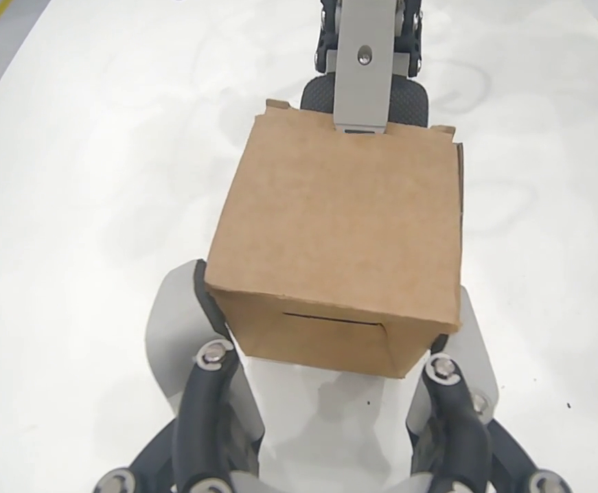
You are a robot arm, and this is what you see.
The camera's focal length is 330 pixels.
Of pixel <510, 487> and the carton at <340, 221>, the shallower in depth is pixel <510, 487>.
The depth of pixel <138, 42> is 339 mm.
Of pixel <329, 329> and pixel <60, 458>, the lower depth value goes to pixel <329, 329>.
